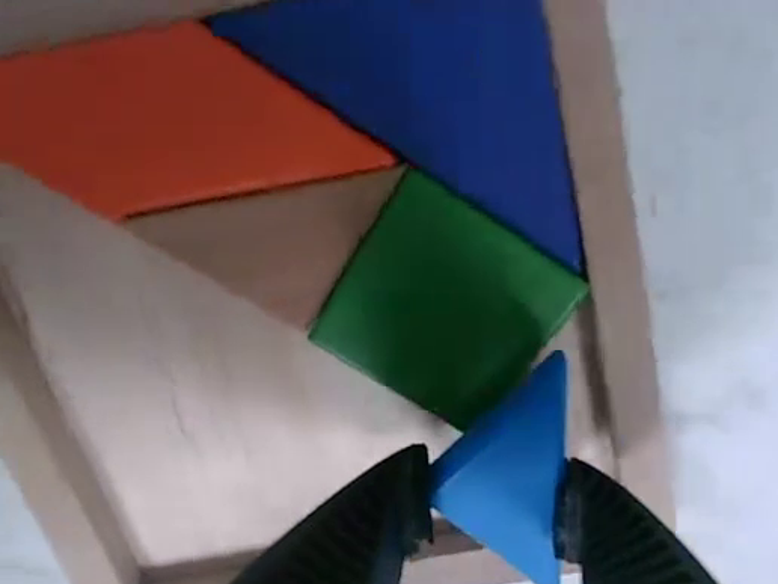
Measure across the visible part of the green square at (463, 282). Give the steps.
Real span ≈ 4.0 cm
Opposite edges: (395, 389), (500, 225)
Apparent span = √((500 - 395)² + (389 - 225)²) = 195 px
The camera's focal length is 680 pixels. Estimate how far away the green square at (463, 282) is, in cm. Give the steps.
Distance = focal length · real span / apparent span = 680 · 4.0 / 195 = 13.9 cm
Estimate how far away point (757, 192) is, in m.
0.144
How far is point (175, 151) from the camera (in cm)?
12.0
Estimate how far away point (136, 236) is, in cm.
12.5
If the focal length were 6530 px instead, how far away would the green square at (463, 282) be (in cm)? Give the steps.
Distance = focal length · real span / apparent span = 6530 · 4.0 / 195 = 133.9 cm
